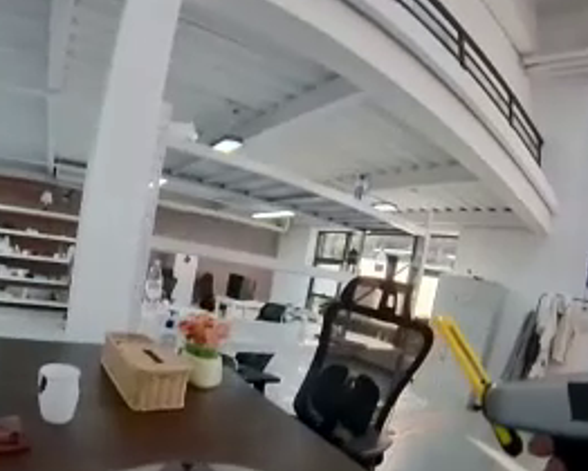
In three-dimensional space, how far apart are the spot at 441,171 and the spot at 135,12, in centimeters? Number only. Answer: 355.9
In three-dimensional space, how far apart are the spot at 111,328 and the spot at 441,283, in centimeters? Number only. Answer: 513.0
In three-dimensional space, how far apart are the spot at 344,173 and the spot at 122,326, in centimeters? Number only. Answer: 408.9
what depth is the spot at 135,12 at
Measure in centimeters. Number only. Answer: 111.8
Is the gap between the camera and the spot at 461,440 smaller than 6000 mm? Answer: Yes.
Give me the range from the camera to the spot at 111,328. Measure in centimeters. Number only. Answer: 105.7
